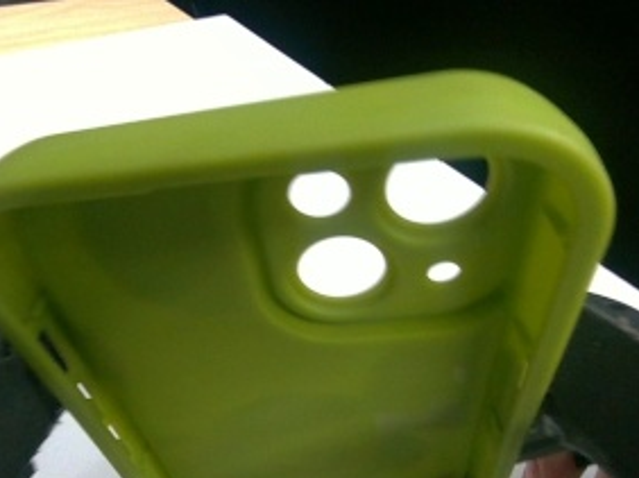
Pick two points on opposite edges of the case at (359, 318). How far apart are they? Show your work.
True span ≈ 7.5 cm
Endpoints: (37, 372), (589, 280)
Span in the image = √((589 − 37)² + (372 − 280)²) = 560 px
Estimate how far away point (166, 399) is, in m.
0.087
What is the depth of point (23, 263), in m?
0.067
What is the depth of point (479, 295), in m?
0.073
